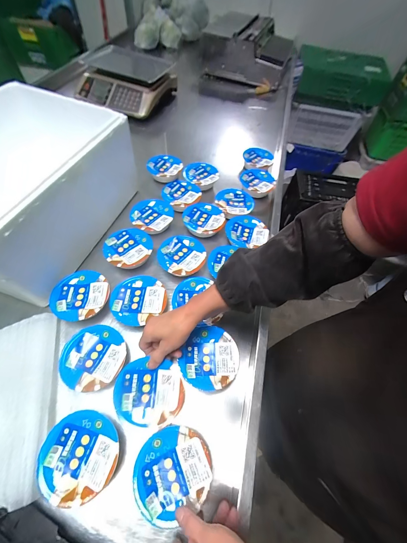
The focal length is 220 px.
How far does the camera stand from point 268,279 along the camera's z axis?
333 mm

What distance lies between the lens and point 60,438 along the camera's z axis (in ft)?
1.156

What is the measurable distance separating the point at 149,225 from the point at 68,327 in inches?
12.13

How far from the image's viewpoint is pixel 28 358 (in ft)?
1.354

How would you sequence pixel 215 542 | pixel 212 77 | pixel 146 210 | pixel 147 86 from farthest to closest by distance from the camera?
1. pixel 212 77
2. pixel 147 86
3. pixel 146 210
4. pixel 215 542

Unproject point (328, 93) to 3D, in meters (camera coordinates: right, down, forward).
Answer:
(0.841, -1.193, 1.487)

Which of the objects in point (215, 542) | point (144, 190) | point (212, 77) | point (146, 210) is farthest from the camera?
point (212, 77)

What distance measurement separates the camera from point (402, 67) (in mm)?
1455

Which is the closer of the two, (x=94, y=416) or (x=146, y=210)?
(x=94, y=416)

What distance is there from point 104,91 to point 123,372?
1.065 m

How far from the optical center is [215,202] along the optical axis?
2.181 ft

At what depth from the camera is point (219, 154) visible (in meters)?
1.226

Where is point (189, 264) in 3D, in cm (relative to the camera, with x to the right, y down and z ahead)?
(-3.3, -1.6, 53.9)

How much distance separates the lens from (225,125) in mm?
1046

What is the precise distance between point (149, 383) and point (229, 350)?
0.160 metres

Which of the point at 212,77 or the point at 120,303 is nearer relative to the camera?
the point at 120,303

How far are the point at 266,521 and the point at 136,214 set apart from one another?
1.313m

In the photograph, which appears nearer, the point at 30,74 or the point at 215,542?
the point at 215,542

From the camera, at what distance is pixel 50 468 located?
0.335m

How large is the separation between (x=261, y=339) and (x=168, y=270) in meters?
0.255

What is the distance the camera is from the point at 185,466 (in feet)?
1.133

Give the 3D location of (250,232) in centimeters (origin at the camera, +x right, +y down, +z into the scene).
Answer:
(13.1, -10.8, 61.4)

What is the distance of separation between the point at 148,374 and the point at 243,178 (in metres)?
0.645
